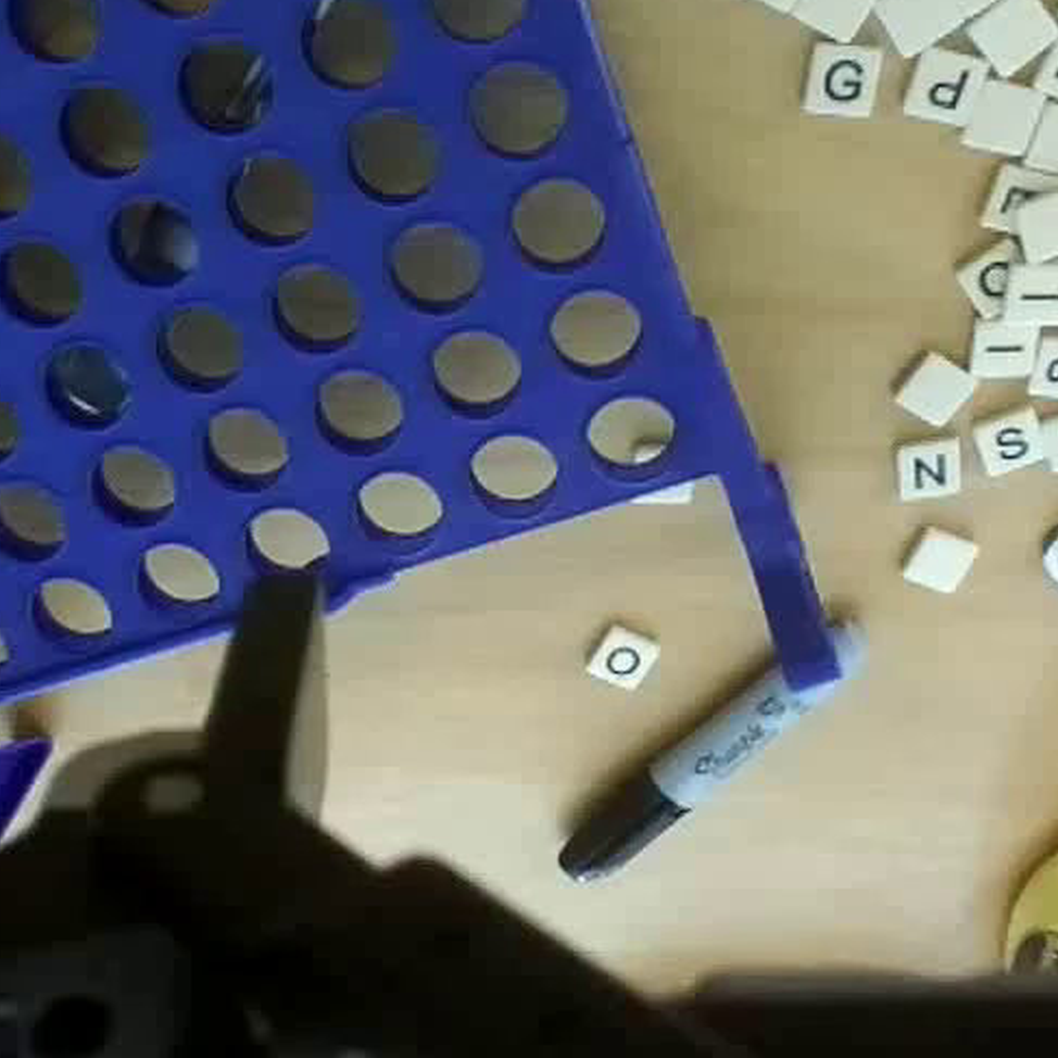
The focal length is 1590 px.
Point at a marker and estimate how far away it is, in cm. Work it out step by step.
Pixel: (659, 796)
Endpoints: (563, 872), (863, 635)
Span in pixels = √((863 − 563)² + (872 − 635)²) = 382 px
Actual span ≈ 13.7 cm
Depth = focal length × actual span / span in pixels = 1590 × 13.7 / 382 = 57.0 cm
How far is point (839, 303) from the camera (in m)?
0.475
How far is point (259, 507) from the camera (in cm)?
47.4
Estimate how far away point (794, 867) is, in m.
0.586
